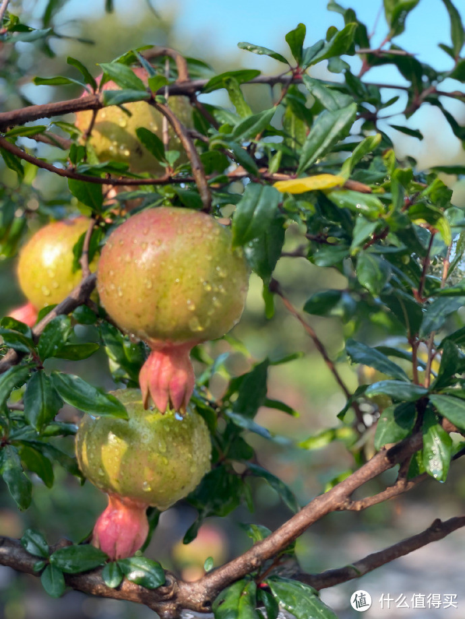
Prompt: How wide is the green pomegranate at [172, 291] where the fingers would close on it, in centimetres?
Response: I'd estimate 6.9 cm.

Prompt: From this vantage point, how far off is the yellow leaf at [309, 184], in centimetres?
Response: It's roughly 45.4 cm from the lens.

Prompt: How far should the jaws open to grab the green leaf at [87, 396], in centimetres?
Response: Roughly 1.4 cm.

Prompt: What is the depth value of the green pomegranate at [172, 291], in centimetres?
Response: I'd say 46.1 cm.

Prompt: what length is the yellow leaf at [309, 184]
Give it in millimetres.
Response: Looks like 33 mm.

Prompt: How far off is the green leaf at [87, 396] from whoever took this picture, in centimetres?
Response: 49.8 cm or so.

